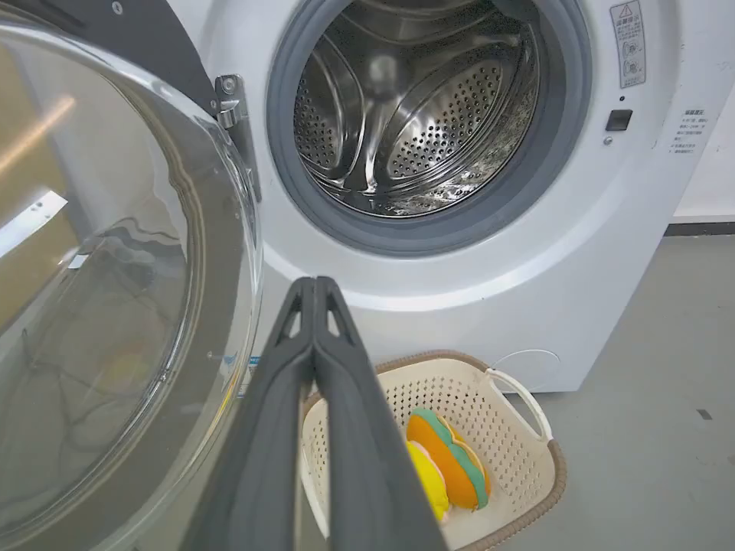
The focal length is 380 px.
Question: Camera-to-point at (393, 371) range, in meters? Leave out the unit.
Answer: 0.570

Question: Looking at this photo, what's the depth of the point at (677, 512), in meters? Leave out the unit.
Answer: 0.557

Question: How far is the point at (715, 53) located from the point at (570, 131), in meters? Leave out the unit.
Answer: 0.137

